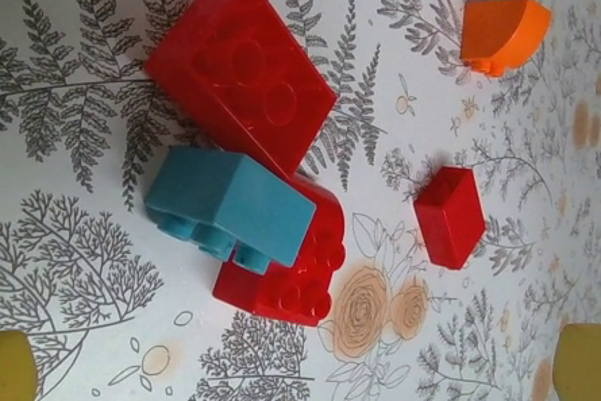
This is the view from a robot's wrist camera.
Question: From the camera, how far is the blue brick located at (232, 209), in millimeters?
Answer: Close to 127 mm.

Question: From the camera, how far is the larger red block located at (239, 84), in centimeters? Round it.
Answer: Maybe 14 cm.

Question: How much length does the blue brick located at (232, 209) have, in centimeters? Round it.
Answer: It measures roughly 4 cm.

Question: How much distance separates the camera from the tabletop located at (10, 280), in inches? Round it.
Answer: 5 in.

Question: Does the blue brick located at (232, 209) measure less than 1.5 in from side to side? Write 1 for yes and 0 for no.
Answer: 1

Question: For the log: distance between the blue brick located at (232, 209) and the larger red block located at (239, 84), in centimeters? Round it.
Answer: Roughly 3 cm.

